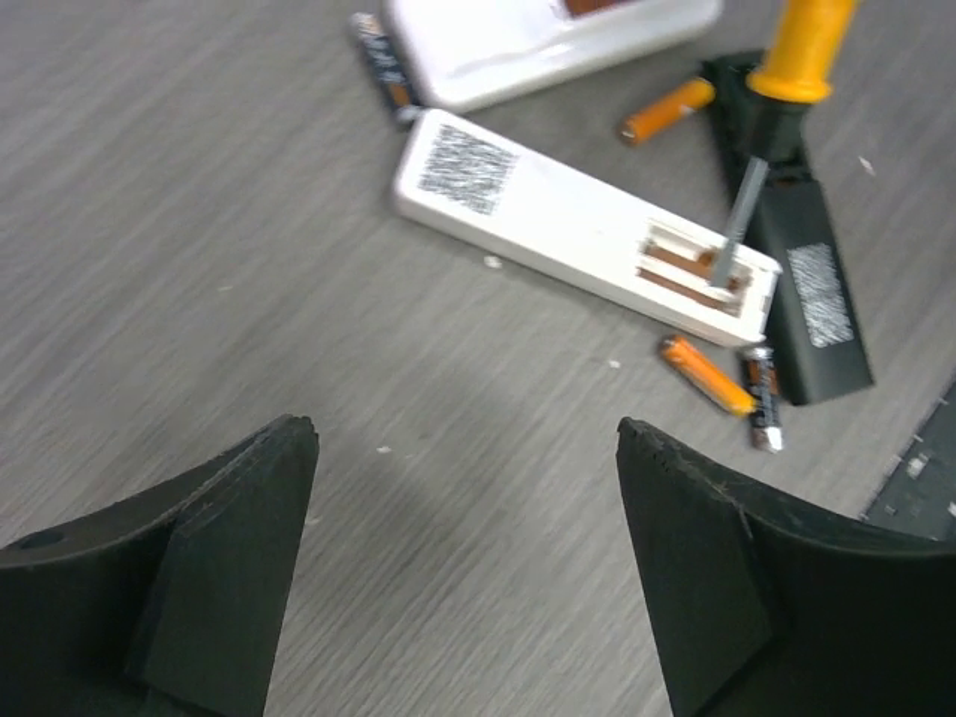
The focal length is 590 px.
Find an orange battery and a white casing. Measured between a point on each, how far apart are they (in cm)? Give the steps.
Orange battery: at (678, 351), depth ≈ 22.8 cm
White casing: at (556, 220), depth ≈ 20.7 cm
Difference across the image ≈ 6.8 cm
Depth difference = 22.8 - 20.7 = 2.1 cm
Distance = √(difference across the image² + depth difference²) = √(6.8² + 2.1²) = 7.1 cm
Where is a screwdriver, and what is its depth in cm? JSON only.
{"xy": [787, 82], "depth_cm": 14.4}
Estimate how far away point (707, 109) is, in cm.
24.9
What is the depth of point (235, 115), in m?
0.205
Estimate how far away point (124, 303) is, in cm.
19.2
